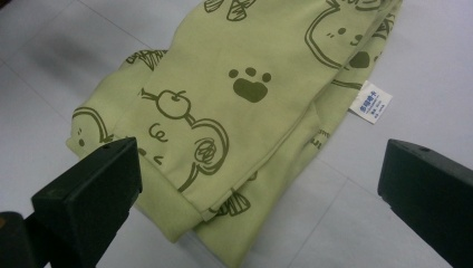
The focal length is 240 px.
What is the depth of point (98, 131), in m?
0.15
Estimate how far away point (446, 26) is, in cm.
18.1
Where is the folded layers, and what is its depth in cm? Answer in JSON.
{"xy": [234, 95], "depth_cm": 15.6}
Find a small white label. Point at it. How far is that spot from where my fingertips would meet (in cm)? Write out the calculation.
Where the fingertips would meet: pixel (255, 147), depth ~ 11.2 cm
Small white label: pixel (370, 102), depth ~ 16.8 cm
Ahead = object depth - fingertip depth = 16.8 - 11.2 = 5.6 cm
Right of the fingertips ~ 8.5 cm
Down from the fingertips ~ -2.8 cm
Total distance = sqrt(ahead**2 + right**2 + down**2) = sqrt(5.6**2 + 8.5**2 + (-2.8)**2) = 10.6 cm
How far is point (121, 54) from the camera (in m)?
0.21
